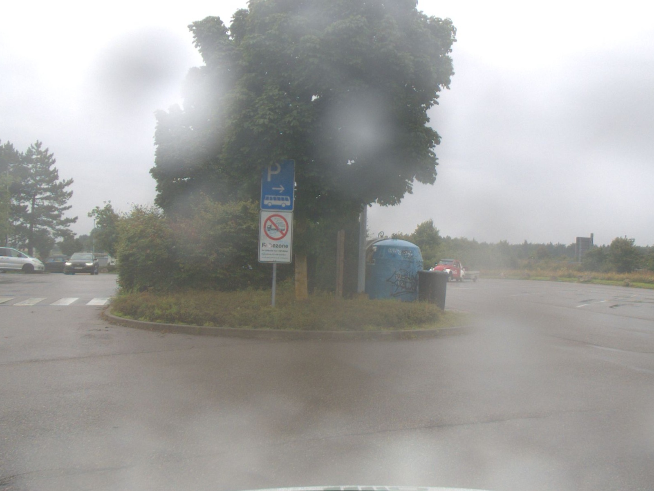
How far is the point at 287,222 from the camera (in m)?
12.0

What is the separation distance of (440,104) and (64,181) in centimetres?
6466

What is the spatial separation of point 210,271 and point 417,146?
6.67 metres

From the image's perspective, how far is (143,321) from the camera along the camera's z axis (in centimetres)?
1170

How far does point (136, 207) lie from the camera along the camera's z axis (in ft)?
69.5

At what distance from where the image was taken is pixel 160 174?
22.5m

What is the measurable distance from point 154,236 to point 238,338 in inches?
215

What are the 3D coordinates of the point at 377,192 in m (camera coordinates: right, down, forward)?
(0.99, -1.00, 13.02)

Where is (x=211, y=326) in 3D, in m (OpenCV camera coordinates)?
(-1.94, 1.30, 11.17)

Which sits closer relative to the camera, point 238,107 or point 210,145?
point 238,107

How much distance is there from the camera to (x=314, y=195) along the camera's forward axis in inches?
477

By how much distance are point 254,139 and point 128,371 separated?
515 centimetres

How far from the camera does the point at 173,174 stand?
21.9 meters

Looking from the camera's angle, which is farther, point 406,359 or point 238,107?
point 238,107

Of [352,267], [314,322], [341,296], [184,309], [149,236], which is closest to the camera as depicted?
[314,322]

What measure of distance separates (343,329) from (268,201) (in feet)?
8.79

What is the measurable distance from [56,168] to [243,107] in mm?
62256

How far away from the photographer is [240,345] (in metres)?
9.95

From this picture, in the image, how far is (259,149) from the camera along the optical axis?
1171 cm

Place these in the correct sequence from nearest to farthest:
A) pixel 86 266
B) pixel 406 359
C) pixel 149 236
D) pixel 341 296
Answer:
pixel 406 359, pixel 341 296, pixel 149 236, pixel 86 266

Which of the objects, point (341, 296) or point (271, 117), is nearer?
point (271, 117)

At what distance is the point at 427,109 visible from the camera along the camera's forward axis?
40.1 feet

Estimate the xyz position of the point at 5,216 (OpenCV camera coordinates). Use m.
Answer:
(-26.60, -2.27, 55.24)
